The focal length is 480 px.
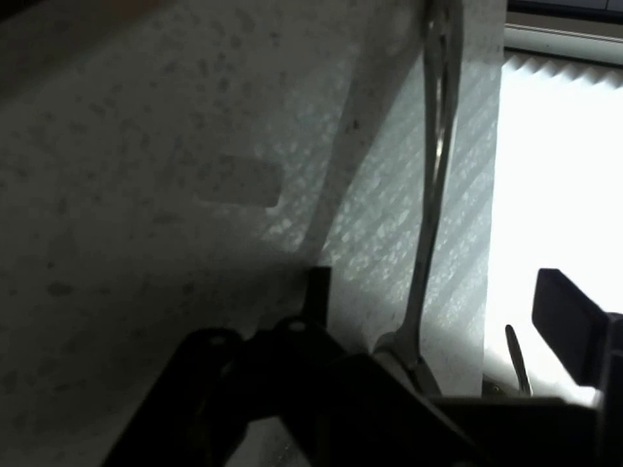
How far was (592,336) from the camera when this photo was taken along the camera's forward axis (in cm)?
12.3

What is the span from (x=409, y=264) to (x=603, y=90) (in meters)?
1.043

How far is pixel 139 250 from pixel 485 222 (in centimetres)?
21.8

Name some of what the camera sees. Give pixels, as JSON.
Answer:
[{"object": "long-handled metal utensil", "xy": [435, 175]}]

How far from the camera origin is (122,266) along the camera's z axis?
0.342 feet

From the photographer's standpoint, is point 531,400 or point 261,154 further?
point 261,154

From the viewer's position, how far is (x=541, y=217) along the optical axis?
0.937 m

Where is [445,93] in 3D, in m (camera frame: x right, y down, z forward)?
(0.047, -0.049, 0.164)

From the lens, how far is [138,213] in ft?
0.336

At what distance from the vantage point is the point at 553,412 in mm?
89

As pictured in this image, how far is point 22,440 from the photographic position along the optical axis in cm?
10.1

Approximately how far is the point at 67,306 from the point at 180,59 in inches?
2.13

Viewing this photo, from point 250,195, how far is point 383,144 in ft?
0.202

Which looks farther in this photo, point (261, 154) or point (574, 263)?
point (574, 263)

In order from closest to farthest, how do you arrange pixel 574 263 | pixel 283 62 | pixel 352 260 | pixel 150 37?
pixel 150 37
pixel 283 62
pixel 352 260
pixel 574 263

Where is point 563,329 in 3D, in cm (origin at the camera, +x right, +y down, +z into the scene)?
(7.6, 2.9, 13.8)

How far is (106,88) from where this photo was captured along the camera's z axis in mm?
89

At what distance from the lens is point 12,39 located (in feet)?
0.307
